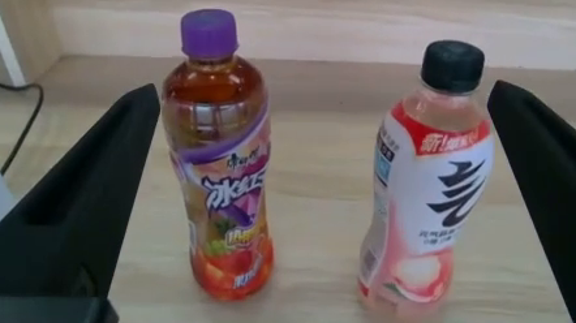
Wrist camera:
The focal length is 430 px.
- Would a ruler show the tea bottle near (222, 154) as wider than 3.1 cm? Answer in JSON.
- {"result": true}
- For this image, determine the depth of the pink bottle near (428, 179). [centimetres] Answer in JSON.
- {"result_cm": 23.3}
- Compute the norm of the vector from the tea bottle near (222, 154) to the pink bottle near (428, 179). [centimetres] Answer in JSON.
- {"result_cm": 11.3}
